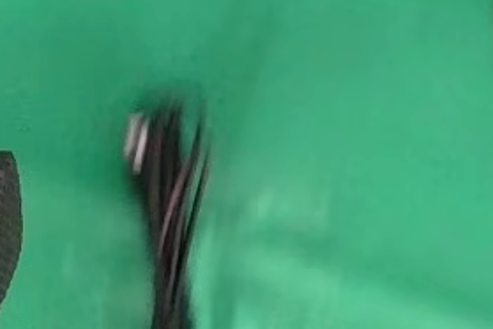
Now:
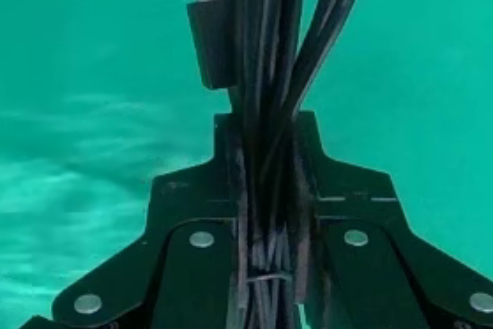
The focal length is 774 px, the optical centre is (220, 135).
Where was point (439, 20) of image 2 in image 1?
[435, 97]
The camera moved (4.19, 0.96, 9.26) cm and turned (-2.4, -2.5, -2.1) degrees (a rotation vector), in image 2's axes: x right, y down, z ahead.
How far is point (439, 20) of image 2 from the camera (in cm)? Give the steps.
Same point in image 1: (435, 97)
Lens distortion: small
Corrected for the turn = (435, 97) rotated by (2.4, 2.5, 2.1) degrees = (474, 72)
Parallax in y = 72 - 20 = 52 px
Pixels from centre = 72 - 135 = -63 px
Depth = (focal length · move down - pixels from centre · move ahead) / parallax = (774 · 0.96 - (-63) · 9.26) / 52 = (743.04 - (-583.38)) / 52 = 1326.42 / 52 = 25.5 cm
